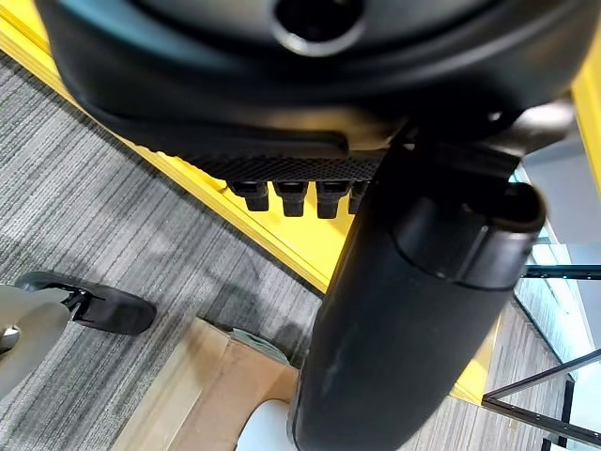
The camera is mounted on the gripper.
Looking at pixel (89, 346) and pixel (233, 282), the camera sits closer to pixel (89, 346).
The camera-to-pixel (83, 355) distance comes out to 0.474 metres.
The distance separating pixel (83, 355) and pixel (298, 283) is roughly 0.421 metres.
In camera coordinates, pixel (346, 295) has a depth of 0.075 metres.
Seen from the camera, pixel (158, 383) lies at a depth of 0.500 metres.
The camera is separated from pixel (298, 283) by 0.704 metres.
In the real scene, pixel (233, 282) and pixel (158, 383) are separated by 0.216 metres, point to point.
